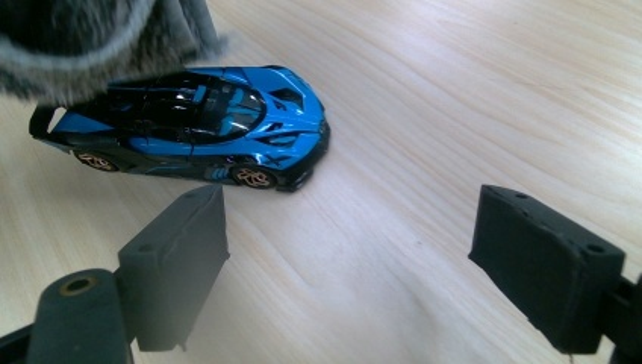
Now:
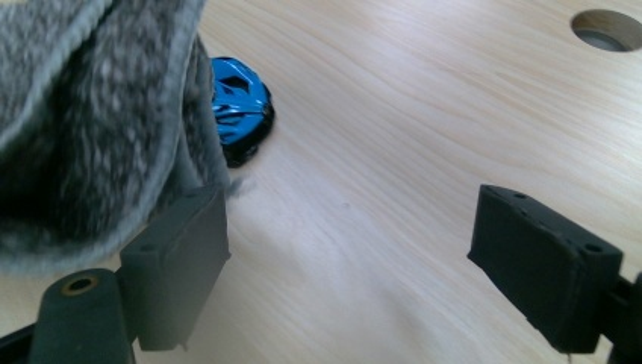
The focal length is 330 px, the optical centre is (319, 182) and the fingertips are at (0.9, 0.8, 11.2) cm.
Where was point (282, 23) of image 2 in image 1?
[330, 25]
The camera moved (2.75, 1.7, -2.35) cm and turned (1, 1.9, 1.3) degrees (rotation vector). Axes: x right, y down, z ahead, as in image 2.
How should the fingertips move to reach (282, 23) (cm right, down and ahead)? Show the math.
Match in image 1: (330, 25)
Lens distortion: small
With the camera's turn undone = (330, 25) rotated by (-1, -1.9, -1.3) degrees = (316, 32)
Parallax in x = 316 − 282 = 34 px
Pixels from centre = 316 − 319 = -3 px
Depth = (focal length × move right − pixels from centre × move ahead) / parallax = (330 × 2.75 − (-3) × (-2.35)) / 34 = (907.5 − 7.05) / 34 = 900.45 / 34 = 26.5 cm
Right of the camera = (x − centre x) × depth / focal length = (282 − 319) × 26.5 / 330 = -3.0 cm
Down from the camera = (y − centre y) × depth / focal length = (23 − 182) × 26.5 / 330 = -12.8 cm
Offset = (right, down, depth) − fingertips = (-3.0, -12.8, 26.5) − (0.9, 0.8, 11.2) = (-3.9, -13.6, 15.3) cm
Between the fingers? no
